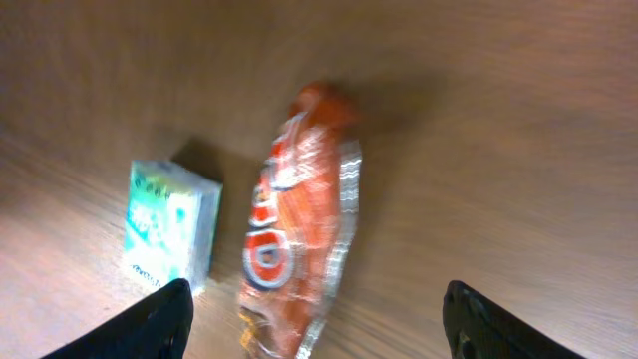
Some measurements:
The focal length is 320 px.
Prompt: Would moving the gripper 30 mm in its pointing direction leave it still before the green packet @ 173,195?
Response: Yes.

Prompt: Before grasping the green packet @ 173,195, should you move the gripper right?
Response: No.

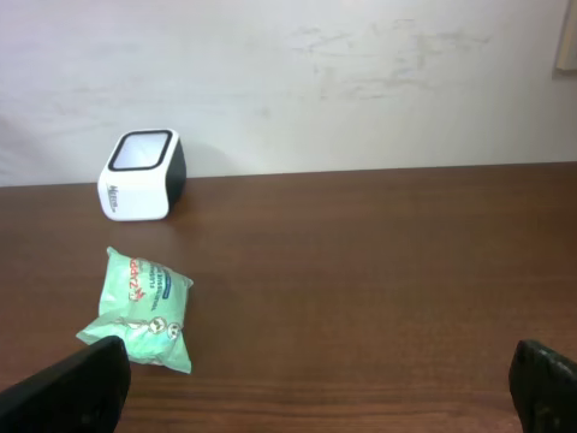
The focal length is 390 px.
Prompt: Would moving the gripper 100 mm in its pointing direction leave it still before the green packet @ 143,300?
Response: Yes.

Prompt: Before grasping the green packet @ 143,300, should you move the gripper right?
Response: No.

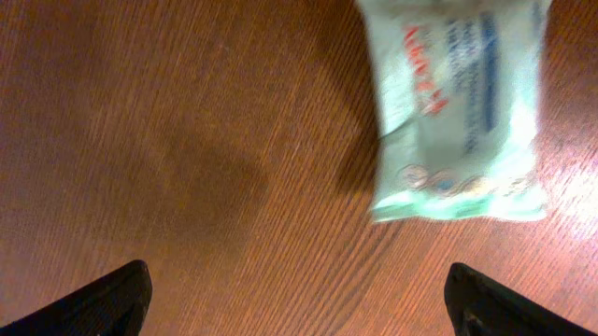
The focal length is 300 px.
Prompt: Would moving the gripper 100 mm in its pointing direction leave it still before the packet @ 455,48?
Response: No.

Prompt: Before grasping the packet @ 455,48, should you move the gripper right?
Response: Yes.

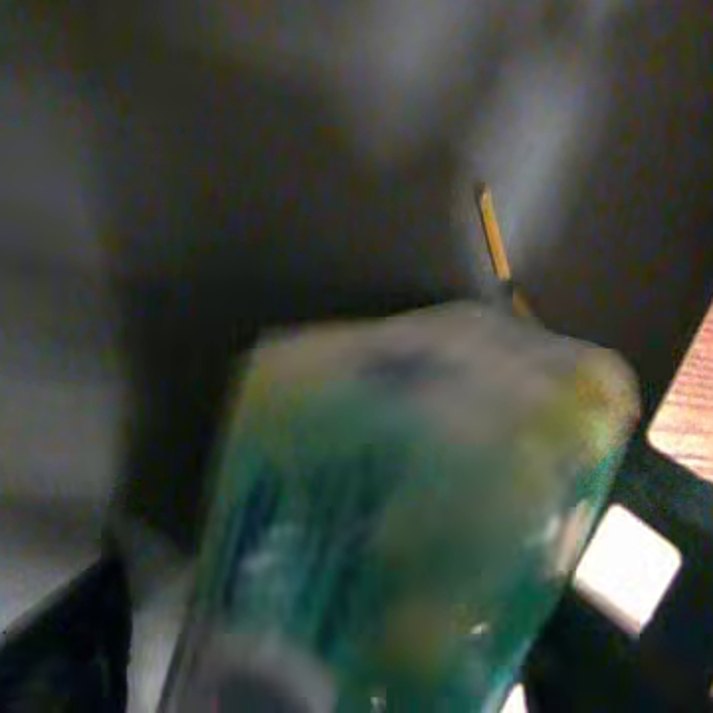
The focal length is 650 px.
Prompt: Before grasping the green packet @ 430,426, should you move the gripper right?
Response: Yes.

